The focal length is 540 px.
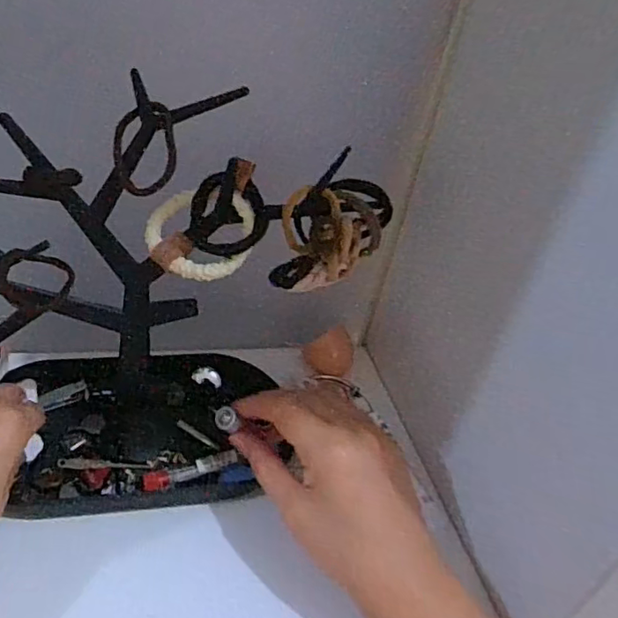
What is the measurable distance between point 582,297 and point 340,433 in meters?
0.14

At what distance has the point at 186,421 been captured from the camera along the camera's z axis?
1.354 ft

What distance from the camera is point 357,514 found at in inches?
12.22

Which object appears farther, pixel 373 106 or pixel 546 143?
pixel 373 106

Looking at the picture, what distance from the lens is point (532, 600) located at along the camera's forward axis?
34.7 centimetres

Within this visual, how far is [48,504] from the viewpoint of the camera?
337 millimetres

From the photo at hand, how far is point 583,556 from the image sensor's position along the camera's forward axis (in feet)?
1.02

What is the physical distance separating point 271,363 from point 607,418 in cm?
23.9

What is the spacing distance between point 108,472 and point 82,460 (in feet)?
0.07

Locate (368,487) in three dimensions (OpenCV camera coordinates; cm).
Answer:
(2.5, 8.9, 31.4)

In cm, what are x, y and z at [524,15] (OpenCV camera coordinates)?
(12.4, -17.6, 33.0)

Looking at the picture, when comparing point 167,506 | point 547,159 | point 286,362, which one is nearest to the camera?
point 547,159

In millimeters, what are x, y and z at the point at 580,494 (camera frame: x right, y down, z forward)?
(123, 83, 310)

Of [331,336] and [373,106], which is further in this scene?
[331,336]

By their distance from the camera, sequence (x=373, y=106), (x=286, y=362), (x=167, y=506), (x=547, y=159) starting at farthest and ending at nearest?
(x=286, y=362), (x=373, y=106), (x=167, y=506), (x=547, y=159)

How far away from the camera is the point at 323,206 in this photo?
30.5 cm

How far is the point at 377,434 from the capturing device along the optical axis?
0.33m

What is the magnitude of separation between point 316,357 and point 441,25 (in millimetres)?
272

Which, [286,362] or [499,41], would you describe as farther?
[286,362]

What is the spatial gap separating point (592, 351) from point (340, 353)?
21.1cm

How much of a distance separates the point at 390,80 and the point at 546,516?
0.29 metres

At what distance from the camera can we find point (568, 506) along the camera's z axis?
0.32m

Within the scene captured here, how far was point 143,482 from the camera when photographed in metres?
0.36
